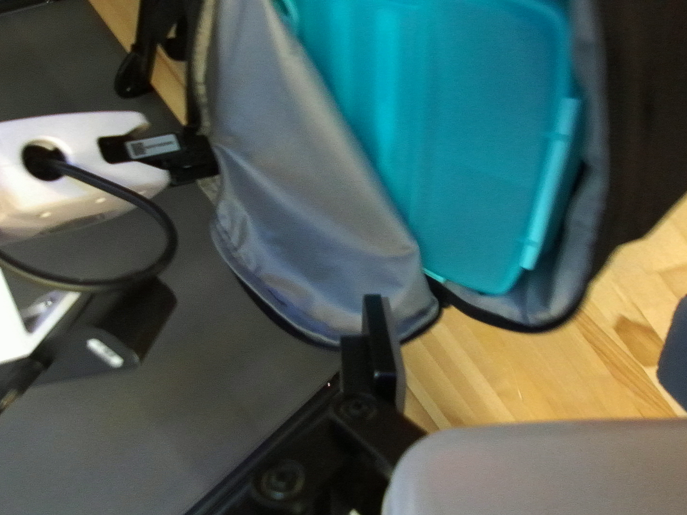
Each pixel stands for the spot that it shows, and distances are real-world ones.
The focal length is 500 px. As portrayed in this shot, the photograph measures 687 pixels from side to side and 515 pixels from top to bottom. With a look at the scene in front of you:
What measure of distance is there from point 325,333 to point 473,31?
215 mm

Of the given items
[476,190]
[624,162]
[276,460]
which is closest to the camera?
[276,460]

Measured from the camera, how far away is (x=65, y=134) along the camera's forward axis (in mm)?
261

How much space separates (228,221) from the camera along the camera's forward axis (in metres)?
0.368

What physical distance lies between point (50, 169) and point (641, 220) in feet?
1.008

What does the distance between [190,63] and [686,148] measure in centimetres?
30.7

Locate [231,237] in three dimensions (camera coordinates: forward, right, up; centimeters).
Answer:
(37.0, -8.3, 1.5)

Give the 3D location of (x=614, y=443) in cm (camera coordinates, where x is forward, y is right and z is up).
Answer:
(7.6, 4.0, -2.8)

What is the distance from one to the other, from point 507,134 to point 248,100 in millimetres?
170

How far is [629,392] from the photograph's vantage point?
0.435 metres

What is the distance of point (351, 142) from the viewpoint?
0.328 metres

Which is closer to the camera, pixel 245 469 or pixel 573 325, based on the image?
pixel 573 325

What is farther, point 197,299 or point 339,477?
point 197,299

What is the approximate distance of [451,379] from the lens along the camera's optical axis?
60.9 centimetres

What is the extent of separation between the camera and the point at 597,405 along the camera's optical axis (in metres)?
0.468

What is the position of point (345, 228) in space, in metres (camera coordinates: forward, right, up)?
(0.349, 0.001, 0.020)

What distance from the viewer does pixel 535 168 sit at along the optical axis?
0.269 m

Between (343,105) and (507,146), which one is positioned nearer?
(507,146)

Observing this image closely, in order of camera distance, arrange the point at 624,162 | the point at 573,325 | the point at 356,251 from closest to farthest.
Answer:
the point at 624,162
the point at 356,251
the point at 573,325

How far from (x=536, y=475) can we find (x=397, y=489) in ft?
0.064

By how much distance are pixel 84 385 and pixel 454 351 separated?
20.65 inches

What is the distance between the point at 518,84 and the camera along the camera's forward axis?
0.840 ft

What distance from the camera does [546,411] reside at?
52.1 cm
